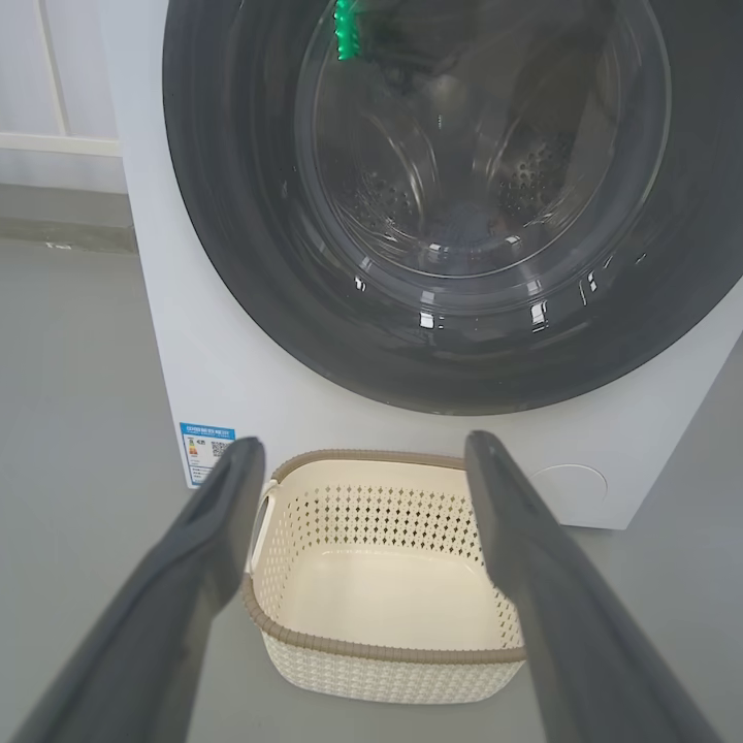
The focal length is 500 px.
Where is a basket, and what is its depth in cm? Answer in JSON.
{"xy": [381, 612], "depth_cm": 54.0}
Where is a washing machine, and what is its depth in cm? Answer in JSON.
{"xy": [473, 202], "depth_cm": 44.4}
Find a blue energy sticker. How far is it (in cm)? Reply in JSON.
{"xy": [206, 440], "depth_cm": 58.3}
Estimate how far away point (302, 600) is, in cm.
54.1
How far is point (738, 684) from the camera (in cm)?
49.7
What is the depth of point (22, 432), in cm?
69.1
